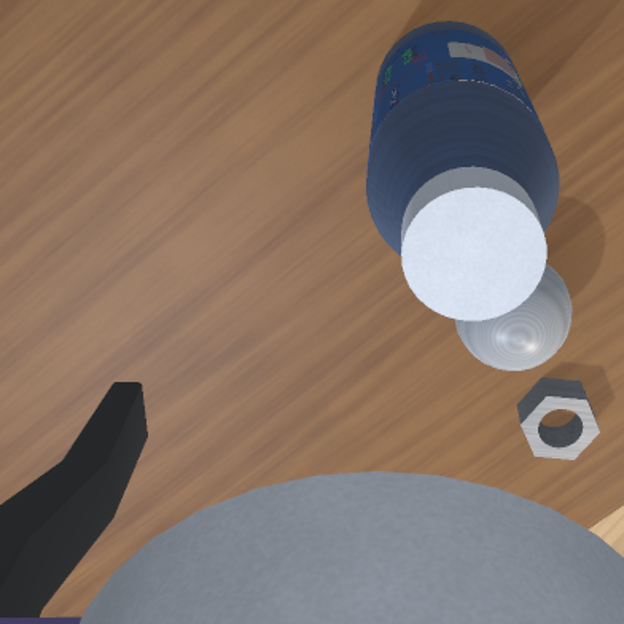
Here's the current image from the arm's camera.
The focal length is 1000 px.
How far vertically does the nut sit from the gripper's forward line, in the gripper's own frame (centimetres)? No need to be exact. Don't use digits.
Down: twelve centimetres
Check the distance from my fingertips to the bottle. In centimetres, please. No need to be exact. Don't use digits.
Five centimetres
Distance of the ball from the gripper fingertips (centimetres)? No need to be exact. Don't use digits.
Fourteen centimetres
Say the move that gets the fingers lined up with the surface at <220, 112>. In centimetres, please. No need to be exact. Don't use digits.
Left: six centimetres and up: one centimetre
